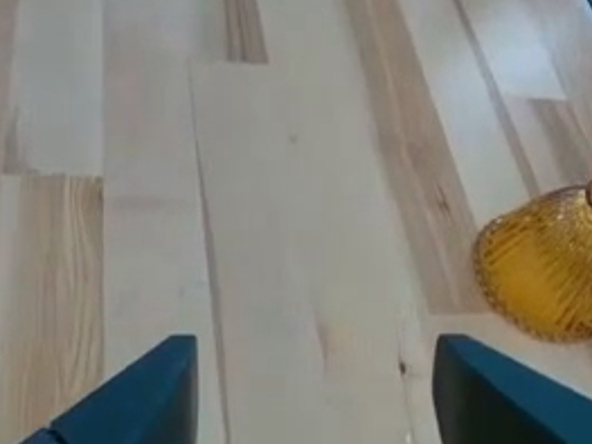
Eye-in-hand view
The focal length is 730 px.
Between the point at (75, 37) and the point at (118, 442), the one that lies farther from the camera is the point at (75, 37).
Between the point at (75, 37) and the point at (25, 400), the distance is 0.207 m.
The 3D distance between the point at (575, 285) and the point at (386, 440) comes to 0.110 m.
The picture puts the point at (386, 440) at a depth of 0.291 m.
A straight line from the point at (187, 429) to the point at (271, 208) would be 0.256 m long.
